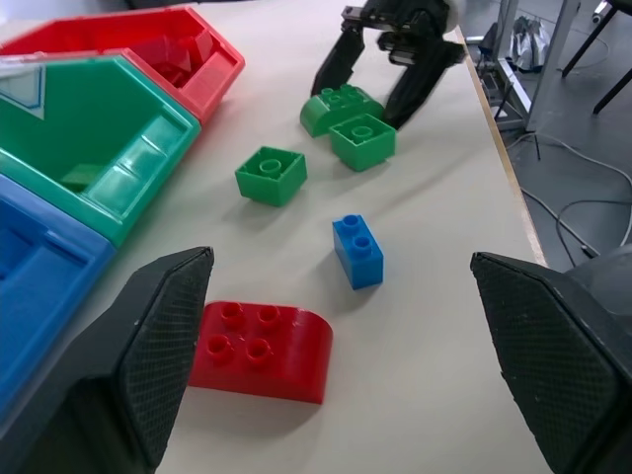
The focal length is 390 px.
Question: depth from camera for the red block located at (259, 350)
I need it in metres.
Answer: 0.144

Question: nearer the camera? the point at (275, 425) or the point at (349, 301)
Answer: point at (275, 425)

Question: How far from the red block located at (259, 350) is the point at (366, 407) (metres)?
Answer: 0.043

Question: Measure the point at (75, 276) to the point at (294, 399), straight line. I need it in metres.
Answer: 0.111

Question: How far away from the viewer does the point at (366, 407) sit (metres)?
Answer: 0.136

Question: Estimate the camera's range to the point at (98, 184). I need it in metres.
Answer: 0.200

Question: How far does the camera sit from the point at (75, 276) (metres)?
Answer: 0.170

